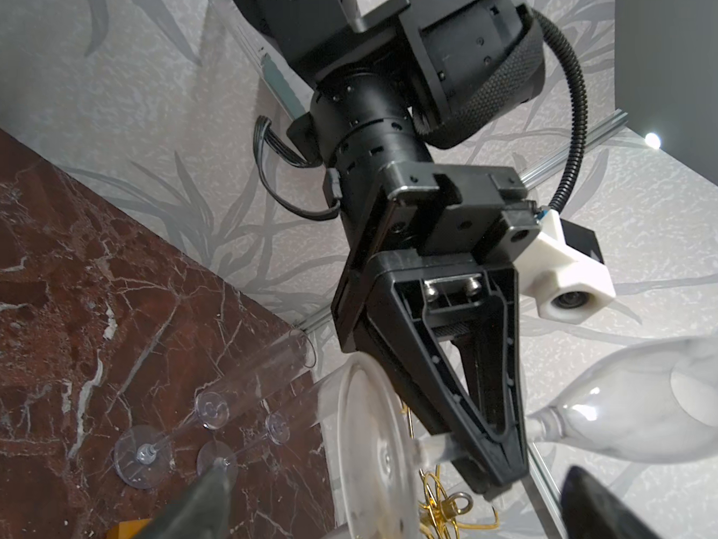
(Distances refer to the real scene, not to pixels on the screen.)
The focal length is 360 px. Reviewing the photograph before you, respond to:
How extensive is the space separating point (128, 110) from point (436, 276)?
66.1 cm

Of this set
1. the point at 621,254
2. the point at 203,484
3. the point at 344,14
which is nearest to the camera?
the point at 203,484

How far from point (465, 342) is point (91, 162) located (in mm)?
724

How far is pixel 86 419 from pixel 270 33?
0.44 meters

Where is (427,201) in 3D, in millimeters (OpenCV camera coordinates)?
(27, -25, 140)

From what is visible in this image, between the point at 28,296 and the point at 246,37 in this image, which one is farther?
the point at 246,37

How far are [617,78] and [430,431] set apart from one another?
0.95 metres

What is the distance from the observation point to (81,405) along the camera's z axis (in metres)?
0.43

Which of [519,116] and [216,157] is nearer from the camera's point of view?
[216,157]

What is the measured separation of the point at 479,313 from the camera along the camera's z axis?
0.515 feet

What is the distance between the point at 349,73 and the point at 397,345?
0.14 meters

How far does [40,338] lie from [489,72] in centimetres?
51.7

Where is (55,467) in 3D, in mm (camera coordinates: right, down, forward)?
(-296, 183, 383)

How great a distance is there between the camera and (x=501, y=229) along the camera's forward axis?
146 millimetres

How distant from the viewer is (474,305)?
152mm

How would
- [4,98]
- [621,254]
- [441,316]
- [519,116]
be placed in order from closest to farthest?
1. [441,316]
2. [4,98]
3. [621,254]
4. [519,116]

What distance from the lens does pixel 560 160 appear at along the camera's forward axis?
850 mm

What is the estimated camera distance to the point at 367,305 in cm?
15.0

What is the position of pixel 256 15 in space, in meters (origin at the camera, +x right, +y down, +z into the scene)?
(-0.049, -0.116, 0.185)

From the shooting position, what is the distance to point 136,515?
41.8 cm

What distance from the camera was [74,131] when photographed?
2.036 ft

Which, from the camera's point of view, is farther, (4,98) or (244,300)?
(244,300)

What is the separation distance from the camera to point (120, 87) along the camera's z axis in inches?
23.46
